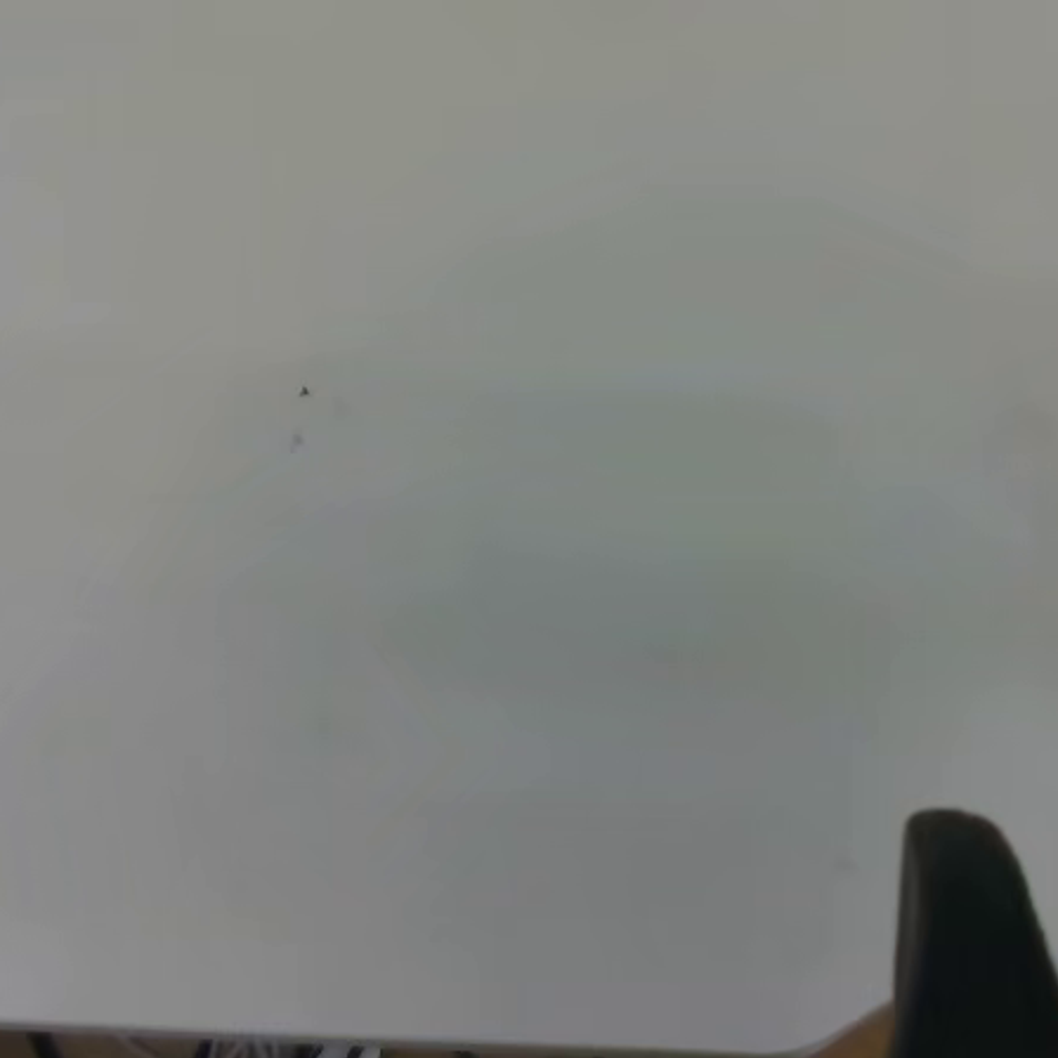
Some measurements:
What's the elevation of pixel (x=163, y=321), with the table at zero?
It's 0.0 inches up.
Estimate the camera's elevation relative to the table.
The camera is at 18.9 inches.
